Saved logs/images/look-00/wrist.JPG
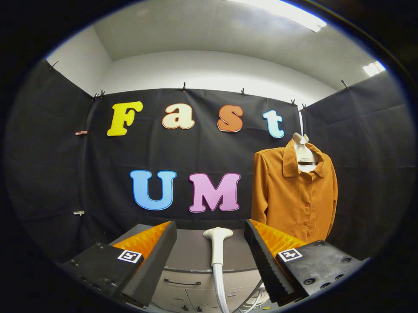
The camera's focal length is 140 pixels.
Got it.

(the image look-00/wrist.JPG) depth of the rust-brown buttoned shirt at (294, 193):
43.9 cm
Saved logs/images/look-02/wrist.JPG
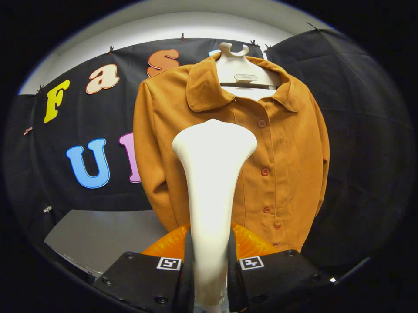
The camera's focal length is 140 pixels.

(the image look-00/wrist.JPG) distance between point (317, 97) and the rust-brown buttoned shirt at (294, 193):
188.5 cm
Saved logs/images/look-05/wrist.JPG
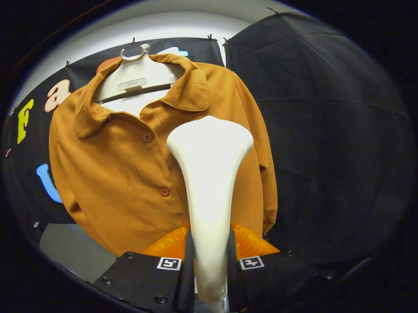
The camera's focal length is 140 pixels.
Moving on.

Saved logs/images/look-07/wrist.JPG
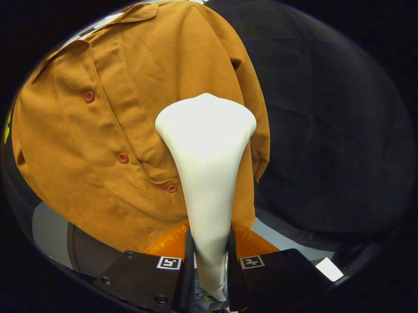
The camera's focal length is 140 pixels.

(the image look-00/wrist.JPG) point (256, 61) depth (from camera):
132.4 cm
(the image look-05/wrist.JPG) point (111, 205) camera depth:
18.9 cm
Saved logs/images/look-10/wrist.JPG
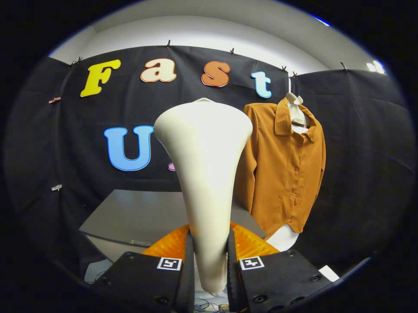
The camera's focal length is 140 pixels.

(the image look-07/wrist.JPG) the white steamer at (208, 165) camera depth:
10.2 cm
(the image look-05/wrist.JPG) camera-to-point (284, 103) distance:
60.0 cm
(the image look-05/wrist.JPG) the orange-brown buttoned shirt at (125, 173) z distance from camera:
19.6 cm
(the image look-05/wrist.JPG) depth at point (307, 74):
41.6 cm
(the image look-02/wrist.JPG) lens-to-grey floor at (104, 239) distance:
24.0 cm
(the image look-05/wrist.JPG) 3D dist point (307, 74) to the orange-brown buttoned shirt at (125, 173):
76.9 cm
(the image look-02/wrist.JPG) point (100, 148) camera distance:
64.0 cm
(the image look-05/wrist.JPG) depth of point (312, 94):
43.7 cm
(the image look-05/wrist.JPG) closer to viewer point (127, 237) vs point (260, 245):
Point (260, 245)
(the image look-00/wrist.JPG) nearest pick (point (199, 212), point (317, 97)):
Point (199, 212)
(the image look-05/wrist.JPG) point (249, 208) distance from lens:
26.7 cm
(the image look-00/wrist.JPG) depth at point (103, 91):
99.4 cm
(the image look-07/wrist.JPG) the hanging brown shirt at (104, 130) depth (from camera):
13.5 cm
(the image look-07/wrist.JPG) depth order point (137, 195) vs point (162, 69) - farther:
Point (137, 195)
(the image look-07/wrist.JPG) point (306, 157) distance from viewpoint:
51.8 cm
